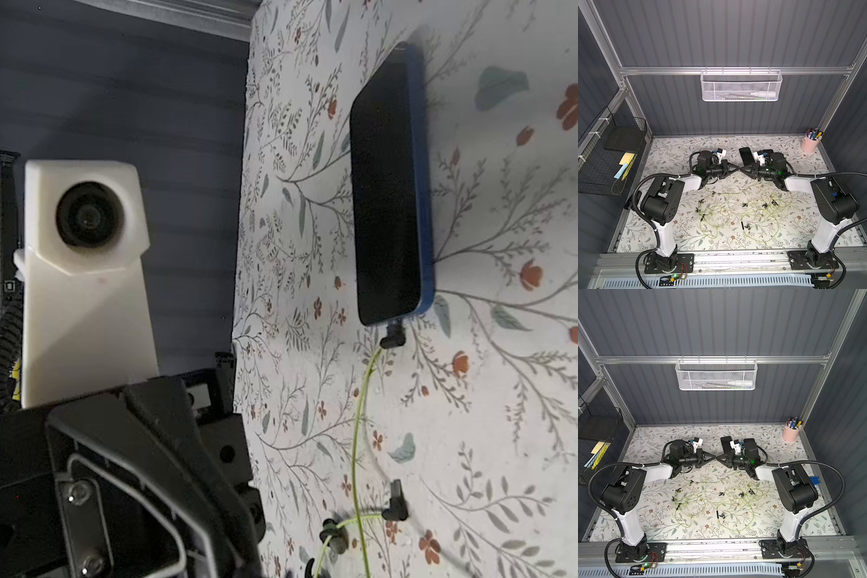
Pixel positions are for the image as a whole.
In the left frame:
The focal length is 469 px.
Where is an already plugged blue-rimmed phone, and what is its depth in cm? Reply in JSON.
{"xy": [390, 187], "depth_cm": 27.3}
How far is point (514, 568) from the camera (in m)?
0.193
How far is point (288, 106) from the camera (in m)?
0.471
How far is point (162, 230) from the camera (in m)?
0.679
